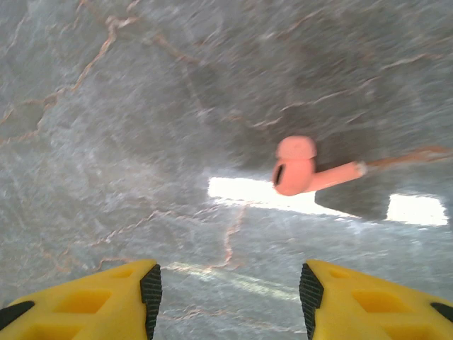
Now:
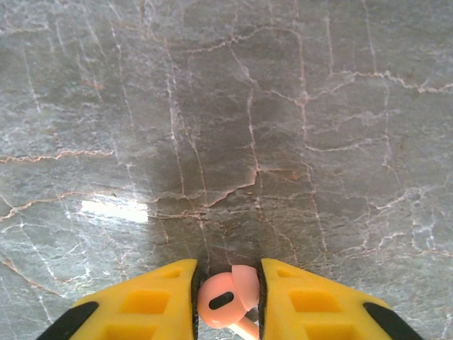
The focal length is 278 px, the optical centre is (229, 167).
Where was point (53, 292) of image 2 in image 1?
[193, 61]
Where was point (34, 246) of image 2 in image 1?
[175, 9]
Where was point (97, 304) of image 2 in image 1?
on the gripper
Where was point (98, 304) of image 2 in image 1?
on the gripper
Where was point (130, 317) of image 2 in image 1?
on the gripper
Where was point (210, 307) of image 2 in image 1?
moved
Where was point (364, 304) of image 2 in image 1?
on the gripper
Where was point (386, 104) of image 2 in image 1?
out of view
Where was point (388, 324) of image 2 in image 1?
on the gripper
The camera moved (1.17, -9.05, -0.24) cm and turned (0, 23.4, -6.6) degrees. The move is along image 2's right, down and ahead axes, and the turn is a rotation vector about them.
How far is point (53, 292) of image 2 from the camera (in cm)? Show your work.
In image 1: (193, 61)
Lens distortion: small
Corrected for the turn = (193, 61) rotated by (0, -23.4, 6.6) degrees = (79, 35)
Shift in y = 35 − 292 = -257 px
Pixels from centre = 35 − 167 = -132 px
Depth = (focal length × move down − pixels from centre × move ahead) / shift = (278 × (-9.05) − (-132) × (-0.24)) / (-257) = (-2515.9 − 31.68) / (-257) = -2547.58 / (-257) = 9.9 cm
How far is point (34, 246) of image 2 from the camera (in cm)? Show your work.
In image 1: (175, 9)
Lens distortion: small
Corrected for the turn = (175, 9) rotated by (0, -23.4, 6.6) degrees = (63, -31)
Shift in y = -31 − 246 = -277 px
Pixels from centre = -31 − 167 = -198 px
Depth = (focal length × move down − pixels from centre × move ahead) / shift = (278 × (-9.05) − (-198) × (-0.24)) / (-277) = (-2515.9 − 47.52) / (-277) = -2563.42 / (-277) = 9.3 cm
